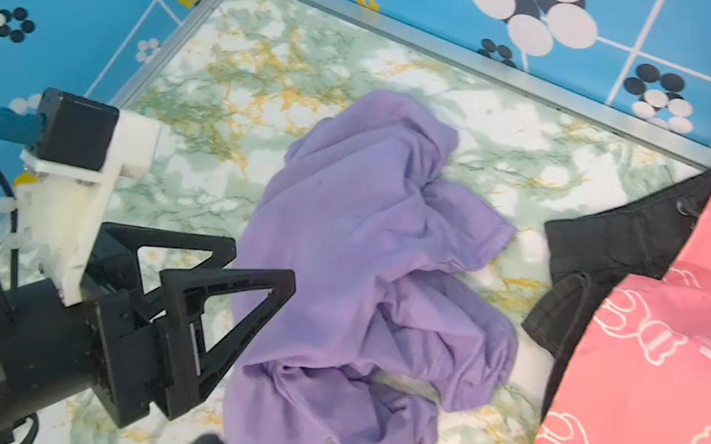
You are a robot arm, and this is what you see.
Input: Depth to the point at [209, 38], please. (in centimetres) No need to be exact.
Output: 69
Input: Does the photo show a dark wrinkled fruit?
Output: No.
Input: Given 33 cm, is the cloth located at [373, 280] nearer the camera than that? (Use "can't see it" if it's out of view.)
Output: No.
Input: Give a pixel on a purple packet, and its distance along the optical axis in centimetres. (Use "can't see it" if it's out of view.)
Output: can't see it
